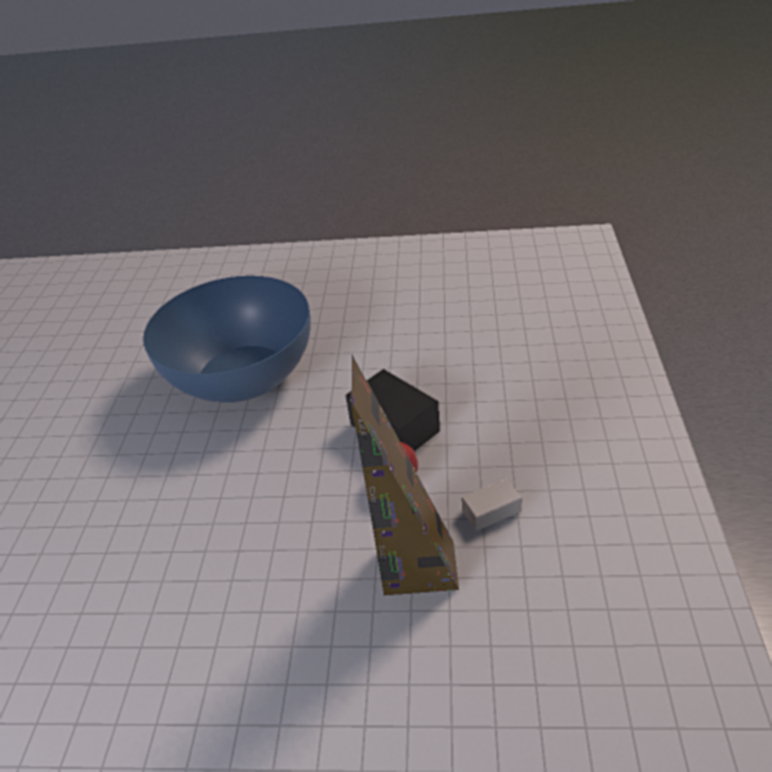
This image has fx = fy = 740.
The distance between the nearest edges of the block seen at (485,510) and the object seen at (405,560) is 2.1 cm.
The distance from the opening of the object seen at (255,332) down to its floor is 6.7 cm.
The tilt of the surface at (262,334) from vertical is 46 degrees.
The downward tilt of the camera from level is 40 degrees.
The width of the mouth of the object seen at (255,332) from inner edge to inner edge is 16.4 cm.
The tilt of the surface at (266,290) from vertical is 11 degrees.
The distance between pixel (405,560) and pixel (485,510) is 9.2 cm.
